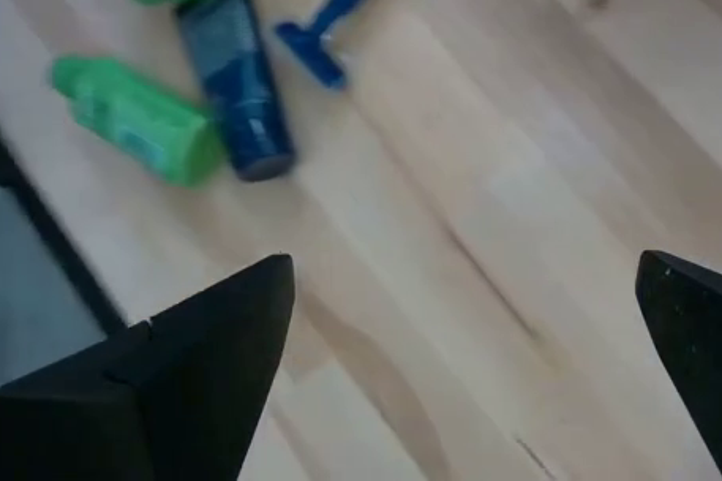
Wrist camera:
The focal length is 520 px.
**Question:** To reach the green tube near (x=138, y=116), how far do I go left or right, up or down, forward or back in inches?
**Answer:** 5.7 inches left, 0.2 inches up, 5.5 inches forward.

**Question:** Estimate depth: the dark blue tube near (x=218, y=22). Use inches.
**Answer:** About 9.3 inches.

**Question:** What's the left-right separation from the fingertips to the dark blue tube near (x=218, y=22) in inches?
**Answer:** 4.2 inches left.

**Question:** camera image wise should i go up or down to be aiming at the dark blue tube near (x=218, y=22)
**Answer:** Up.

